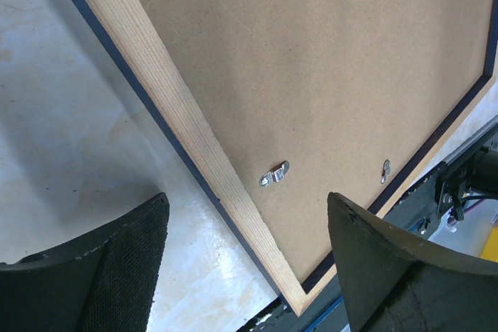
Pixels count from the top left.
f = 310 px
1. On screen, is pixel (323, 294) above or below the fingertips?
below
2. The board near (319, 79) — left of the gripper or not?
no
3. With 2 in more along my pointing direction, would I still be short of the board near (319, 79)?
yes
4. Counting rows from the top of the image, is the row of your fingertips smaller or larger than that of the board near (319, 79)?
larger
